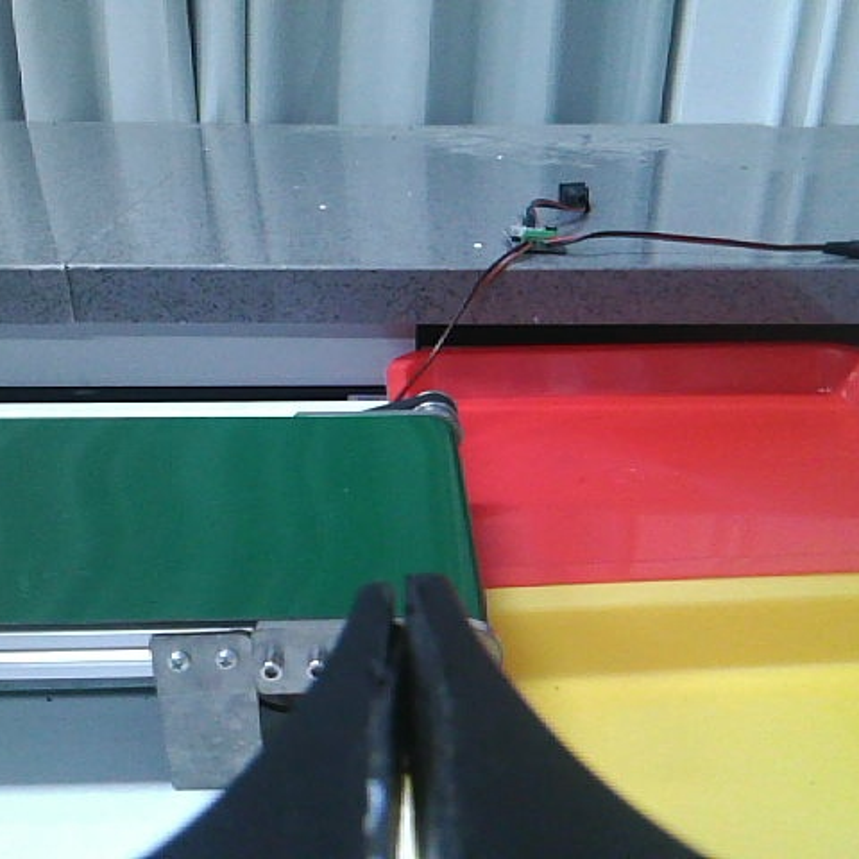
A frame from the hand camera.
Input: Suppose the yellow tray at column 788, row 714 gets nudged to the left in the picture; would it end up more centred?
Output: yes
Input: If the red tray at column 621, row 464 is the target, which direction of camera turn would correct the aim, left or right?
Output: right
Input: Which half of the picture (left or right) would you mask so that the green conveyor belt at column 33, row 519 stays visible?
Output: right
